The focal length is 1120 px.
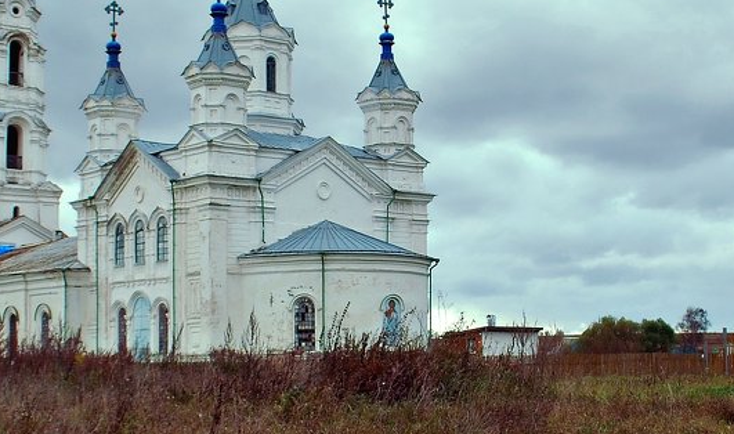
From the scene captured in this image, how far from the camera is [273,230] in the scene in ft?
121

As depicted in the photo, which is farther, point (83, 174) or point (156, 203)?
point (83, 174)

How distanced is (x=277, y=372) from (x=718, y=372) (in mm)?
18603

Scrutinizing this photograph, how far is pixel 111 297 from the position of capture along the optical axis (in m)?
40.9

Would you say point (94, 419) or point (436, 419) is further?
point (436, 419)

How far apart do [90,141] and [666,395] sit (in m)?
38.1

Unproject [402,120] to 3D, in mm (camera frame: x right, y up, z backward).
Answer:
(1353, 3534, -42227)

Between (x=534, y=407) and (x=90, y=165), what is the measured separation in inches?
1523

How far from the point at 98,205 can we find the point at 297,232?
925cm

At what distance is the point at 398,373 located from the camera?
13405mm

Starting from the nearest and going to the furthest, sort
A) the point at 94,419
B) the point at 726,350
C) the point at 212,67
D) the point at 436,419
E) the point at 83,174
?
1. the point at 94,419
2. the point at 436,419
3. the point at 726,350
4. the point at 212,67
5. the point at 83,174

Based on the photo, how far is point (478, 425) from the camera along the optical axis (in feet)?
35.4

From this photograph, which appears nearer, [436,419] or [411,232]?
[436,419]

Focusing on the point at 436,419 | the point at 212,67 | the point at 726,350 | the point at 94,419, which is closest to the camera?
the point at 94,419

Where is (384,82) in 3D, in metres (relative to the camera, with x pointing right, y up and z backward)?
(0.69, 4.98, -42.50)

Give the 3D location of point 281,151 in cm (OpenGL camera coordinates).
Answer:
(-295, 223, -3934)

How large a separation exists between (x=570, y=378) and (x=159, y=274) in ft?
67.8

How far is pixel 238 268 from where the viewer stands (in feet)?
118

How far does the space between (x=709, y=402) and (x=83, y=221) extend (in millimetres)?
32550

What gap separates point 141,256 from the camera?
39.5m

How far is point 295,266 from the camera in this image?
113 ft

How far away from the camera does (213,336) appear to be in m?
35.5

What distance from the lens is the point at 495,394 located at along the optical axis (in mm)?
13251
